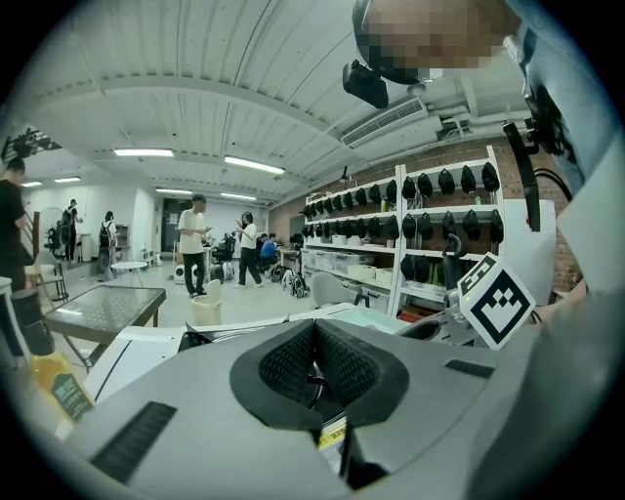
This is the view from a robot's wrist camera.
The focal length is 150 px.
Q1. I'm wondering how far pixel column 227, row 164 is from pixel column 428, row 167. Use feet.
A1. roughly 13.5 ft

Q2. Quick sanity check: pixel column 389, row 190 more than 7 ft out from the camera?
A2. no

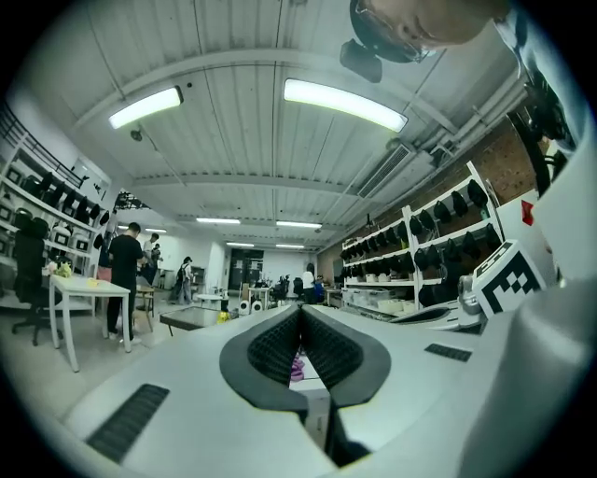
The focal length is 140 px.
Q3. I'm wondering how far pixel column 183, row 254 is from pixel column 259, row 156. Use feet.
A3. roughly 15.1 ft

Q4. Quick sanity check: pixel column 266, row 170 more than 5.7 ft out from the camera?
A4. yes

